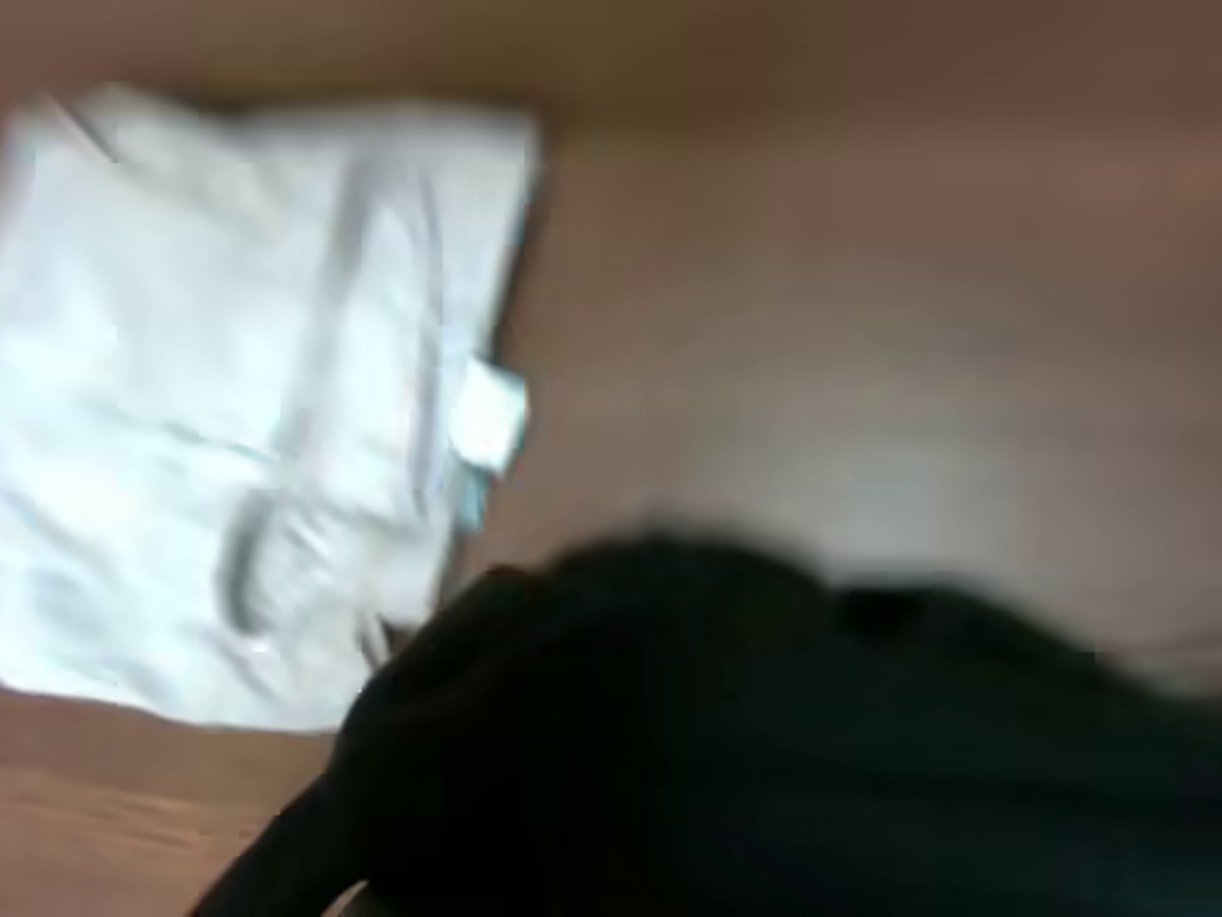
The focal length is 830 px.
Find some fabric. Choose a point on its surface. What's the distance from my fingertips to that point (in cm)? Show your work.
Where the fingertips would meet: pixel (519, 752), depth ≈ 9.5 cm
Fabric: pixel (176, 480), depth ≈ 35.0 cm
Forward = object depth − fingertip depth = 35.0 − 9.5 = 25.5 cm
Right of the fingertips ≈ -14.8 cm
Down from the fingertips ≈ -2.5 cm
Total distance = √(forward² + right² + down²) = √(25.5² + (-14.8)² + (-2.5)²) = 29.6 cm
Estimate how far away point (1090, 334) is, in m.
0.399
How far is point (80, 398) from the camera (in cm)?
36.7
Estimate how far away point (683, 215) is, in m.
0.446
